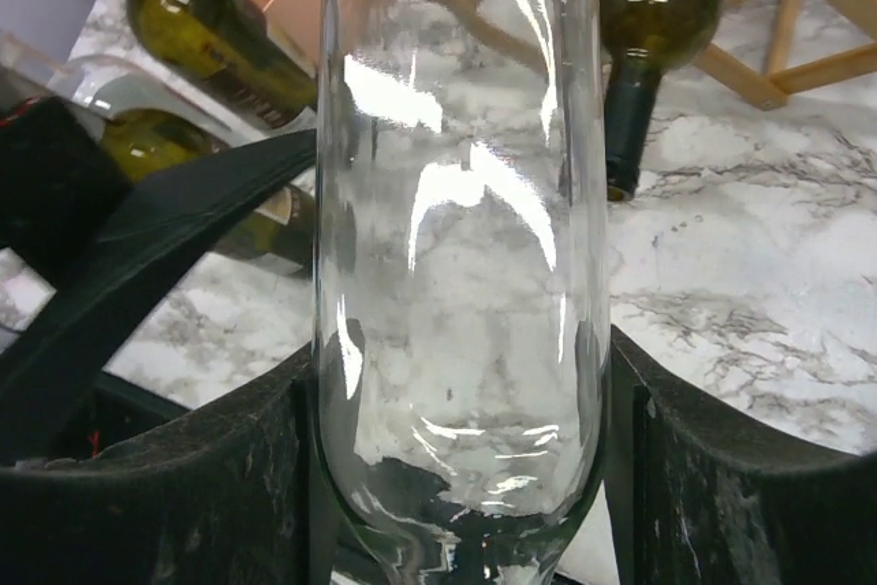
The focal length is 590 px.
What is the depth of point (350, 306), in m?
0.111
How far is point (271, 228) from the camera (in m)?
0.437
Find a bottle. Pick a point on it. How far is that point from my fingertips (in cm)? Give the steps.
Where the fingertips would meet: pixel (478, 336), depth ≈ 14.9 cm
Bottle: pixel (463, 271), depth ≈ 11.0 cm
Forward = object depth − fingertip depth = 11.0 − 14.9 = -3.9 cm
Right of the fingertips ≈ -0.1 cm
Down from the fingertips ≈ -1.7 cm
Straight-line distance = √(forward² + right² + down²) = √((-3.9)² + (-0.1)² + (-1.7)²) = 4.3 cm
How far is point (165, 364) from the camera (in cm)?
54.5
